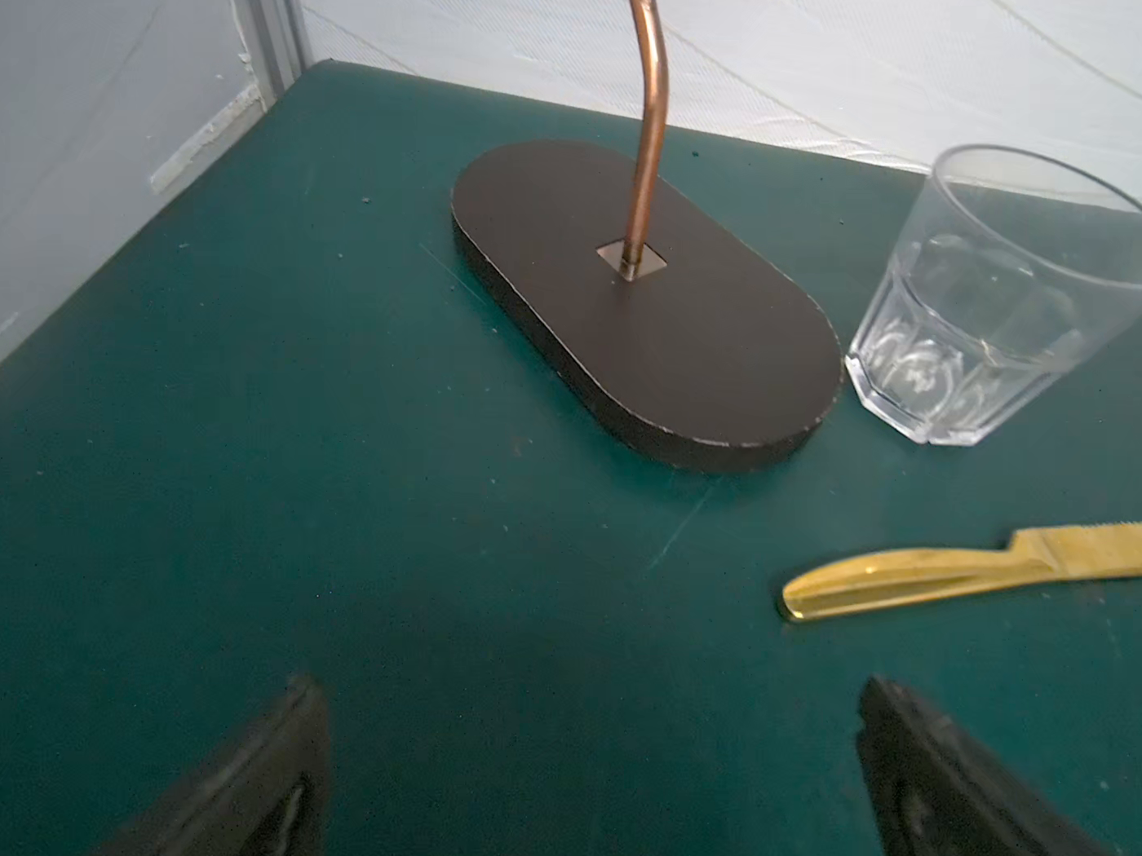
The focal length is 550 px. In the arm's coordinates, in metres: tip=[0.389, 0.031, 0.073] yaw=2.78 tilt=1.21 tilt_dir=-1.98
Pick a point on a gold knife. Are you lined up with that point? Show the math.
Gold knife: at (1030, 571)
Where the gripper would land if lowered straight down: (575, 789)
Gap right in the image ≈ 0.164 m
Gap up in the image ≈ 0.064 m
Image right, in the arm's axes = (cos(yaw), sin(yaw)) = (cos(2.78), sin(2.78)) = (-0.935, 0.354)
Image up, in the arm's axes = (-sin(yaw), cos(yaw)) = (-0.354, -0.935)
Move = gap right × image right + gap up × image up = 0.164 × (-0.935, 0.354) + 0.064 × (-0.354, -0.935) = (-0.176, -0.002) m
New position = tip + move = (0.389, 0.031) + (-0.176, -0.002) = (0.213, 0.029) m
Length of the move = √((-0.176)² + (-0.002)²) = 0.176 m
Lined up (within 0.02 m)? 0.176 ≥ 0.02, so no
